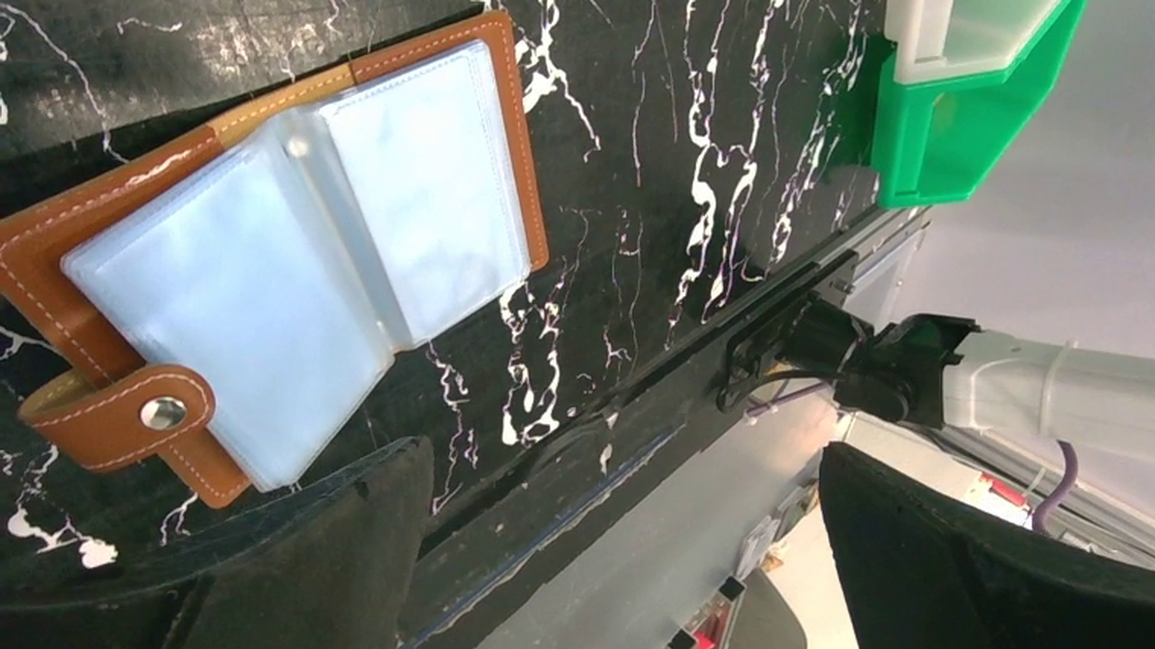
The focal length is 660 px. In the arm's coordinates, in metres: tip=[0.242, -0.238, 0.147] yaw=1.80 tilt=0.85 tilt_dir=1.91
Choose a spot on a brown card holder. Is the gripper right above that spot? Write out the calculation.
Brown card holder: pixel (105, 414)
Going straight down, the gripper lands at: (340, 247)
Gap right in the image ≈ -0.075 m
Gap up in the image ≈ 0.002 m
Image right, in the arm's axes = (cos(yaw), sin(yaw)) = (cos(1.80), sin(1.80)) = (-0.227, 0.974)
Image up, in the arm's axes = (-sin(yaw), cos(yaw)) = (-0.974, -0.227)
Move = gap right · image right + gap up · image up = -0.075 · (-0.227, 0.974) + 0.002 · (-0.974, -0.227) = (0.015, -0.074) m
Goal = tip + move = (0.242, -0.238) + (0.015, -0.074) = (0.257, -0.312) m
Length of the move = √(0.015² + (-0.074)²) = 0.076 m
Lined up (within 0.02 m)? 0.076 ≥ 0.02, so no
